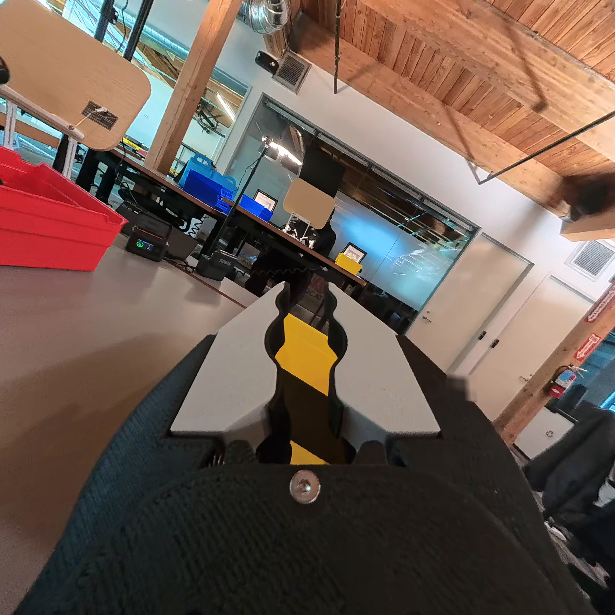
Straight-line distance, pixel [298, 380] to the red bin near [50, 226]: 36.6 centimetres.
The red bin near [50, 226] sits 32.5 centimetres from the camera.
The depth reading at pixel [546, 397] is 278.2 centimetres.
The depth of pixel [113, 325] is 33.6 centimetres.
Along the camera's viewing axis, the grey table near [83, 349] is 27.5 centimetres out.
